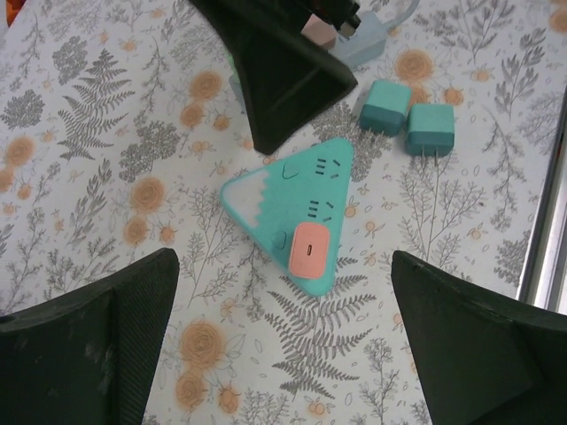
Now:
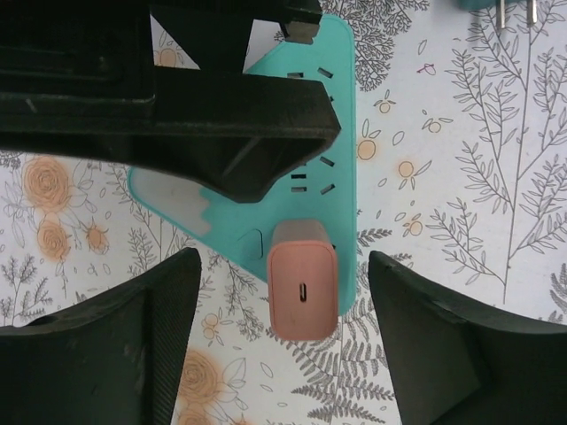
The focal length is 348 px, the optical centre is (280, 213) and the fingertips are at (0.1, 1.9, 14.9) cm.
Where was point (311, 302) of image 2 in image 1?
[313, 257]
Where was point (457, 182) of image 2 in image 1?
[397, 238]
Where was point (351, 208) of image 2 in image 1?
[336, 242]
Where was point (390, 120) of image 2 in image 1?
[365, 199]
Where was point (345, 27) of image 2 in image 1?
[348, 146]
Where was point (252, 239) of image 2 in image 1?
[279, 236]
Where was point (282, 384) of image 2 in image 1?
[266, 359]
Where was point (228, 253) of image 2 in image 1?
[264, 244]
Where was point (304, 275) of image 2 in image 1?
[312, 241]
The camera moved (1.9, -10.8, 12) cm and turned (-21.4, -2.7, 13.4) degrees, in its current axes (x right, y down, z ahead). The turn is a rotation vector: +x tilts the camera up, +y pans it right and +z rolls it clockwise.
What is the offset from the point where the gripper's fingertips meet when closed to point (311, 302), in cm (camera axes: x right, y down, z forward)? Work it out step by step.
Same point in image 1: (313, 257)
Lens distortion: small
With the camera's turn undone = (313, 257) rotated by (21.4, 2.7, -13.4) degrees = (325, 115)
Parallax in y = 115 - 302 = -187 px
Pixels from centre = 115 - 213 = -98 px
Depth = (focal length * move down - pixels from centre * move ahead) / parallax = (348 * (-10.8) - (-98) * 12) / (-187) = (-3758.4 - (-1176)) / (-187) = -2582.4 / (-187) = 13.8 cm
Right of the camera = (x - centre x) * depth / focal length = (311 - 280) * 13.8 / 348 = 1.2 cm
Down from the camera = (y - centre y) * depth / focal length = (302 - 213) * 13.8 / 348 = 3.5 cm
From the fingertips = (right, down, depth) - fingertips = (1.2, 3.5, 13.8) - (0.1, 1.9, 14.9) = (1.1, 1.6, -1.1) cm
Would closing now pinch that exact spot? yes
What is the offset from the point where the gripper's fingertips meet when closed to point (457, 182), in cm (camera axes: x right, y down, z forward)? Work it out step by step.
Same point in image 1: (397, 238)
Lens distortion: small
With the camera's turn undone = (397, 238) rotated by (21.4, 2.7, -13.4) degrees = (410, 72)
Parallax in y = 72 - 182 = -110 px
Pixels from centre = 72 - 213 = -141 px
Depth = (focal length * move down - pixels from centre * move ahead) / parallax = (348 * (-10.8) - (-141) * 12) / (-110) = (-3758.4 - (-1692)) / (-110) = -2066.4 / (-110) = 18.8 cm
Right of the camera = (x - centre x) * depth / focal length = (457 - 280) * 18.8 / 348 = 9.6 cm
Down from the camera = (y - centre y) * depth / focal length = (182 - 213) * 18.8 / 348 = -1.7 cm
From the fingertips = (right, down, depth) - fingertips = (9.6, -1.7, 18.8) - (0.1, 1.9, 14.9) = (9.5, -3.6, 3.9) cm
Would closing now pinch that exact spot? no
